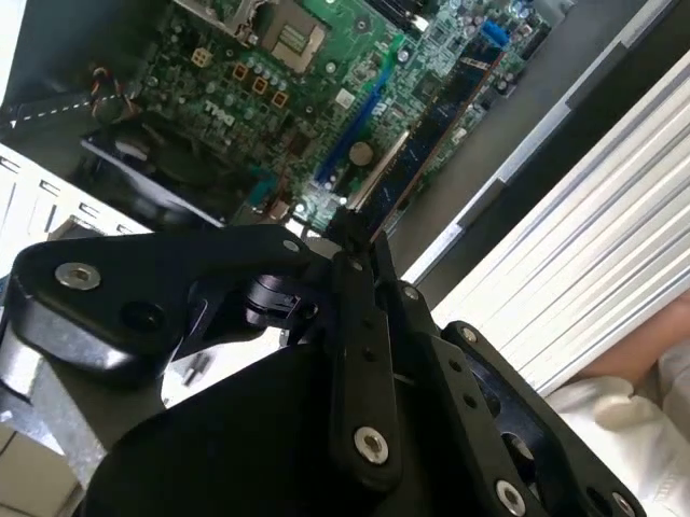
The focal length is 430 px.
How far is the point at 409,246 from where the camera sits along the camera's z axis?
0.343 meters

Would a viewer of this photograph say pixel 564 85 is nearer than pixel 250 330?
No

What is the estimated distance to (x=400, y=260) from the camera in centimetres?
34.3

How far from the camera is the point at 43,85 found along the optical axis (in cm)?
24.7

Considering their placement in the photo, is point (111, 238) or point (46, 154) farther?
point (46, 154)

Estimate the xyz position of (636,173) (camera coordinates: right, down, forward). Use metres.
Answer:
(0.266, -0.076, 0.383)

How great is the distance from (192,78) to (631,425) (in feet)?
2.243

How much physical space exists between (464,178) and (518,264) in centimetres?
15.6

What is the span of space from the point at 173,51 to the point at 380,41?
0.165 metres

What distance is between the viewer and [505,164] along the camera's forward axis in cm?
21.8

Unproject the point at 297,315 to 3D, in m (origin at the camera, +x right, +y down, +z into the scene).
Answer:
(-0.012, 0.015, 0.109)

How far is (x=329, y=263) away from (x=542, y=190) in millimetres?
148

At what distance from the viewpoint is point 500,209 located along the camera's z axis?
0.736ft

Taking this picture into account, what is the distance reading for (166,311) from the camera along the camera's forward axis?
0.239 feet

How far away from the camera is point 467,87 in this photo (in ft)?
0.438

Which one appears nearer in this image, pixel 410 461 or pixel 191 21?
pixel 410 461

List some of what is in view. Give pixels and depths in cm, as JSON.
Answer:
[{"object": "ram", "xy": [426, 134], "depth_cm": 14.2}, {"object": "motherboard", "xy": [325, 65], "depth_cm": 33.9}]

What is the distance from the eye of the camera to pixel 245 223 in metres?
0.333
